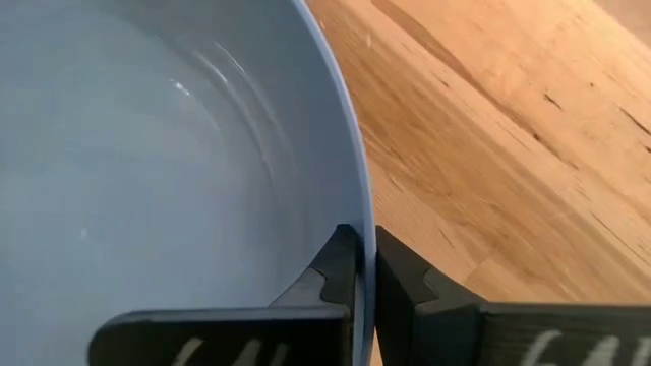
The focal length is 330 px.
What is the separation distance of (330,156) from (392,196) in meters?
0.03

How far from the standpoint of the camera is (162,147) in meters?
0.13

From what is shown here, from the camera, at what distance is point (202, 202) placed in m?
0.13

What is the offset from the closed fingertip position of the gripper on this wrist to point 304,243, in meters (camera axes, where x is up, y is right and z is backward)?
(-0.004, -0.020, -0.015)

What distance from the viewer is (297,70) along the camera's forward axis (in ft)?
0.37

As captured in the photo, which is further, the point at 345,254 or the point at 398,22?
the point at 398,22

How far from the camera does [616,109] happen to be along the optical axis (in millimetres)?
119

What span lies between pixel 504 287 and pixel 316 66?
111 millimetres

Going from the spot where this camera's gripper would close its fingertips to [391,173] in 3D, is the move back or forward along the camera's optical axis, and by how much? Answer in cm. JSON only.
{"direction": "forward", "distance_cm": 1.9}

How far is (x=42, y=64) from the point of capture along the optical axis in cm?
12.7

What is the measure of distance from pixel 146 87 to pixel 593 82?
0.17 metres

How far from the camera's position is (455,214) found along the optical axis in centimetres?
12.8

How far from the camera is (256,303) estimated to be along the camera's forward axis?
131 mm

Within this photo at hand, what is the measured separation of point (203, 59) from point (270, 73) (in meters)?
0.03

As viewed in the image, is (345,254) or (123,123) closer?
(345,254)

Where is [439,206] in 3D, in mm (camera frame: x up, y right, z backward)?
(-9, 42, -128)

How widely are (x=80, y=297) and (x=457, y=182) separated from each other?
0.534 ft

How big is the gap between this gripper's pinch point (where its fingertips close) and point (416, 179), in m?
0.04

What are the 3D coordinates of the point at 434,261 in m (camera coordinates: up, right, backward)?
(-0.031, 0.042, -0.131)

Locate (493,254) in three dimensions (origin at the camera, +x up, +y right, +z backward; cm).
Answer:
(-2.8, 6.4, -12.9)

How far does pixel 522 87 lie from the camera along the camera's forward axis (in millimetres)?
120

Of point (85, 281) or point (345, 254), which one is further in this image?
point (85, 281)

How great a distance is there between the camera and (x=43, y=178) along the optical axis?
0.436 ft

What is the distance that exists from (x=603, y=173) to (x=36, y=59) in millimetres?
221

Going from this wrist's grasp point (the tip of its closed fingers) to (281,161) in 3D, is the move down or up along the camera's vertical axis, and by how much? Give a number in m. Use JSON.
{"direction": "up", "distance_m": 0.027}
